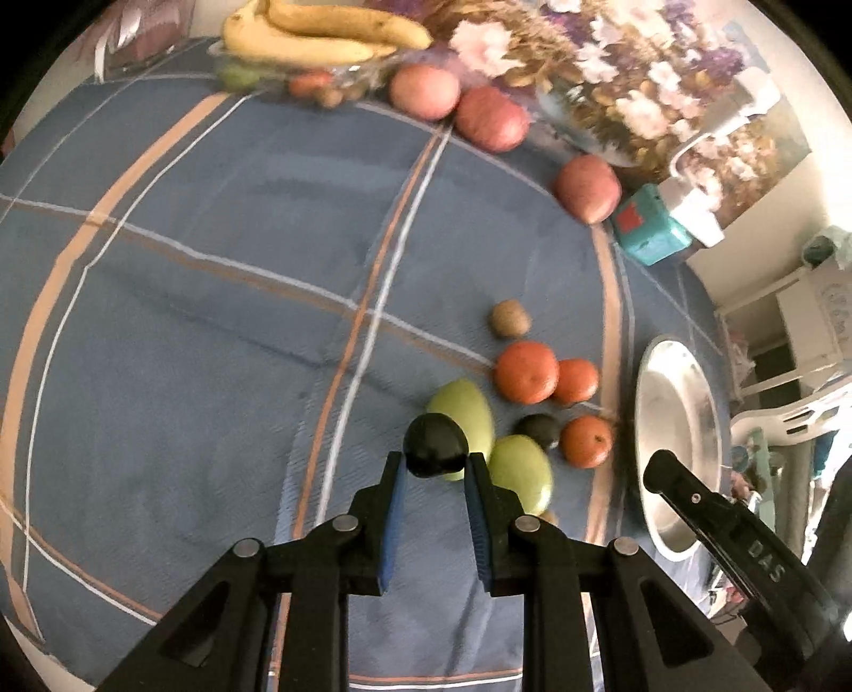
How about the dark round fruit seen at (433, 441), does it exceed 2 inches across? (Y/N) N
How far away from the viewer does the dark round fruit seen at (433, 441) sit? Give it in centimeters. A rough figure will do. 12 centimeters
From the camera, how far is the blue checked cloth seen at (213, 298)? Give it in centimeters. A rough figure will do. 15 centimeters
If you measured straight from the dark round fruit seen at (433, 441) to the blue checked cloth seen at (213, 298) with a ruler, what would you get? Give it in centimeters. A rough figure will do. 15 centimeters
